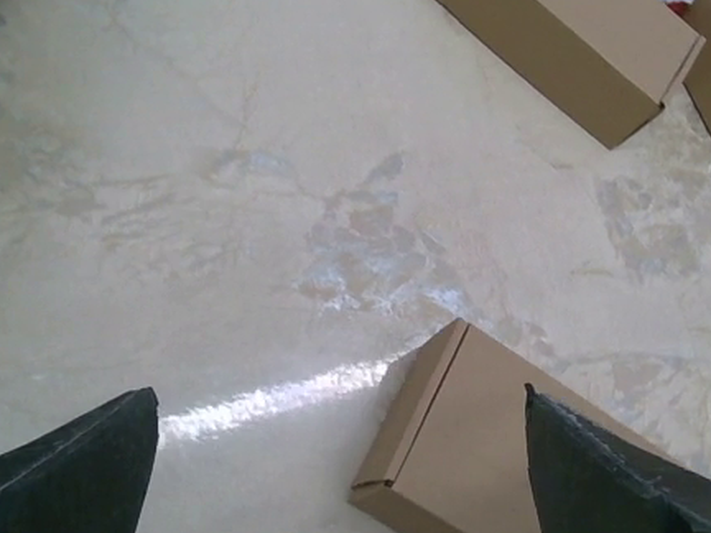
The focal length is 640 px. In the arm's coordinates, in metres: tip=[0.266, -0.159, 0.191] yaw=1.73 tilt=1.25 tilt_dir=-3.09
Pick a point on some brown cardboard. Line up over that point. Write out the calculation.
Brown cardboard: pixel (441, 476)
Spot straight below the gripper: (237, 488)
Error right in the picture ~ 0.084 m
Error up in the picture ~ 0.003 m
Picture right, in the arm's axes = (cos(yaw), sin(yaw)) = (cos(1.73), sin(1.73)) = (-0.159, 0.987)
Picture up, in the arm's axes = (-sin(yaw), cos(yaw)) = (-0.987, -0.159)
Move = error right * picture right + error up * picture up = 0.084 * (-0.159, 0.987) + 0.003 * (-0.987, -0.159) = (-0.016, 0.082) m
Target = tip + move = (0.266, -0.159) + (-0.016, 0.082) = (0.250, -0.077) m
Distance to move = sqrt((-0.016)**2 + 0.082**2) = 0.084 m
Lined up already (within 0.02 m)? 0.084 >= 0.02, so no
